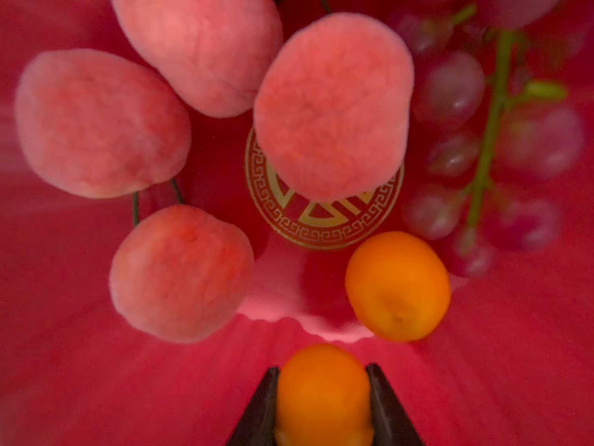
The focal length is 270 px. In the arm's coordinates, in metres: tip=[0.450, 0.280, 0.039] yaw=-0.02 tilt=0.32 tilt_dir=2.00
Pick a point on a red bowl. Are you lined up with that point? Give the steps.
Red bowl: pixel (571, 351)
Spot straight below the gripper: (322, 380)
Offset right in the picture ≈ 0.074 m
Offset up in the picture ≈ 0.019 m
Picture right, in the arm's axes = (cos(yaw), sin(yaw)) = (cos(-0.02), sin(-0.02)) = (1.000, -0.020)
Picture up, in the arm's axes = (-sin(yaw), cos(yaw)) = (0.020, 1.000)
Move = offset right * picture right + offset up * picture up = 0.074 * (1.000, -0.020) + 0.019 * (0.020, 1.000) = (0.074, 0.018) m
Target = tip + move = (0.450, 0.280) + (0.074, 0.018) = (0.524, 0.298) m
Distance to move = sqrt(0.074^2 + 0.018^2) = 0.076 m
Lined up (within 0.02 m)? 0.076 >= 0.02, so no
